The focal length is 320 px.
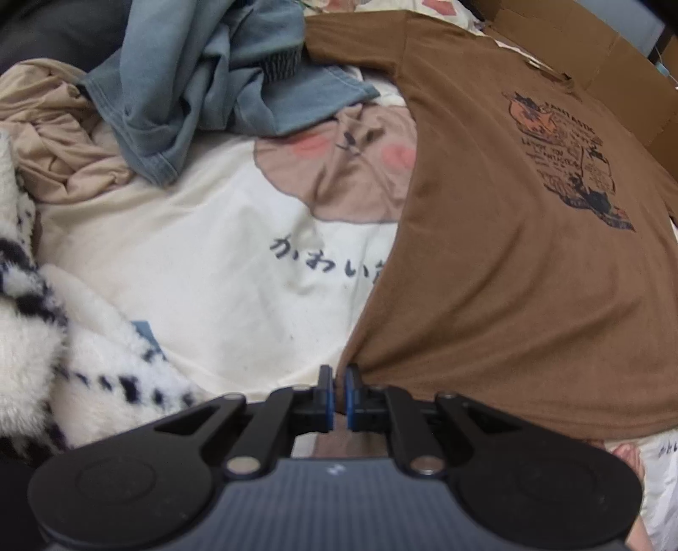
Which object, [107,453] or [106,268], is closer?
[107,453]

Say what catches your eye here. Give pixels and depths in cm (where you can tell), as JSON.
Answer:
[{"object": "brown T-shirt", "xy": [508, 254], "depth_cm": 22.0}, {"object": "cream printed blanket", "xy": [190, 276], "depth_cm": 20.3}, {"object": "fuzzy black-and-white throw", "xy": [51, 331]}, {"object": "crumpled blue garment", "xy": [203, 85], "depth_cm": 21.6}]

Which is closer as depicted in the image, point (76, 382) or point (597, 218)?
point (76, 382)

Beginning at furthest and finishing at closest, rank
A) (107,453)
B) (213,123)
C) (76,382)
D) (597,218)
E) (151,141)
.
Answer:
(597,218), (213,123), (151,141), (76,382), (107,453)

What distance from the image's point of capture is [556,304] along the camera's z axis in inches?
8.32

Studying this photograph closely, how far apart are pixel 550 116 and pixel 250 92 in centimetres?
43.5

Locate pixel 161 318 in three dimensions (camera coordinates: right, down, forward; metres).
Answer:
(-0.120, 0.017, 0.189)

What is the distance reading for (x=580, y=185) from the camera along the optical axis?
290 mm

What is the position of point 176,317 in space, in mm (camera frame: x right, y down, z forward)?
(-108, 16, 191)

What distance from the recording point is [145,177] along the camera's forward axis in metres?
0.228

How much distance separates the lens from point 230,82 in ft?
0.783

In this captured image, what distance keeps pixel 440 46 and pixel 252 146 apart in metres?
0.375

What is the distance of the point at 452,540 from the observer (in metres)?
0.037

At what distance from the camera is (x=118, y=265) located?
0.203 meters

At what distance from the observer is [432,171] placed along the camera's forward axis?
0.258 meters

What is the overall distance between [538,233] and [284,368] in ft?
0.809

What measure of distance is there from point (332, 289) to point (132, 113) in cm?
21.7

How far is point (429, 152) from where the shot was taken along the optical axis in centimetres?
26.9
